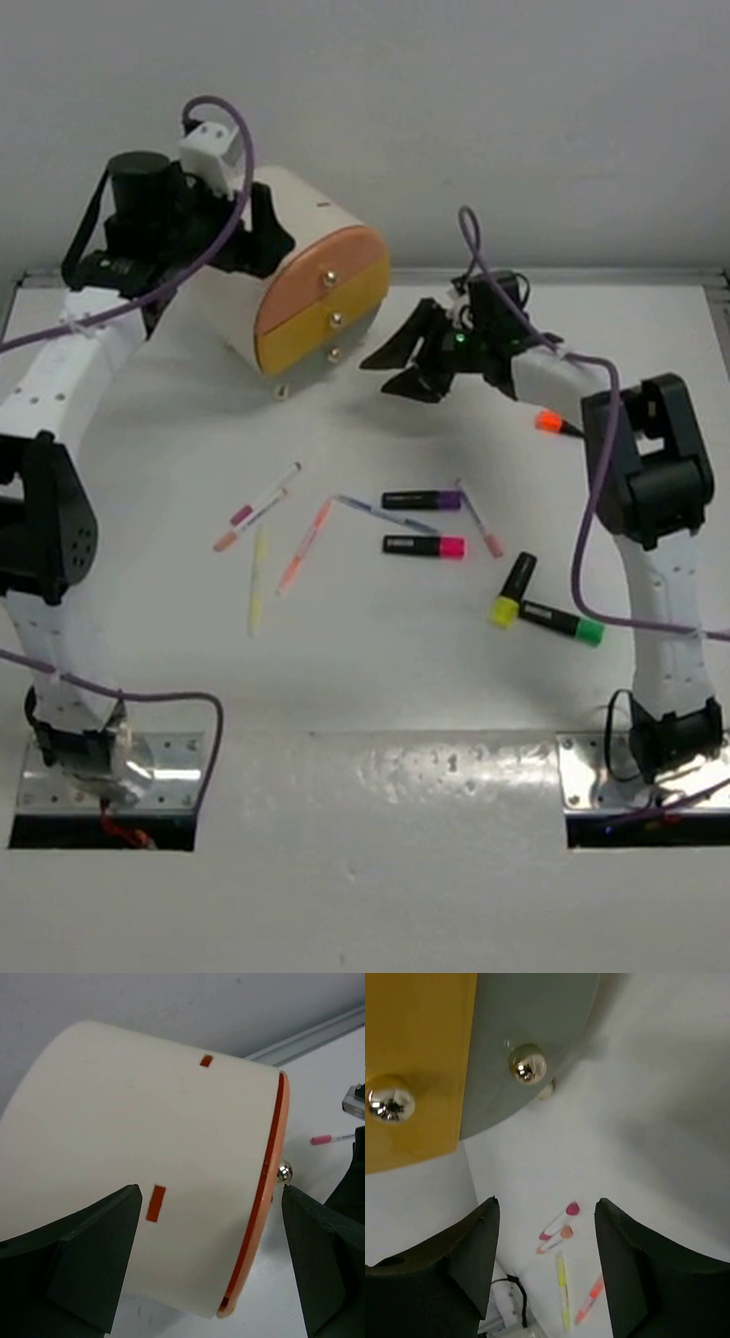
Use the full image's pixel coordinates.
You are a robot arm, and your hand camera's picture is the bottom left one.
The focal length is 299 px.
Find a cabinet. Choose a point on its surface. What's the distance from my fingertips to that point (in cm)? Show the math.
Where the fingertips would meet: pixel (208, 1192), depth ≈ 14.9 cm
Cabinet: pixel (128, 1164), depth ≈ 18.1 cm
Forward = object depth - fingertip depth = 18.1 - 14.9 = 3.2 cm
Right of the fingertips ≈ -5.0 cm
Down from the fingertips ≈ -1.3 cm
Straight-line distance = sqrt(forward^2 + right^2 + down^2) = sqrt(3.2^2 + (-5.0)^2 + (-1.3)^2) = 6.1 cm
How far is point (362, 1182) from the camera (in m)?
0.303
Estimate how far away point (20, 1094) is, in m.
0.195
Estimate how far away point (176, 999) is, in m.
0.389
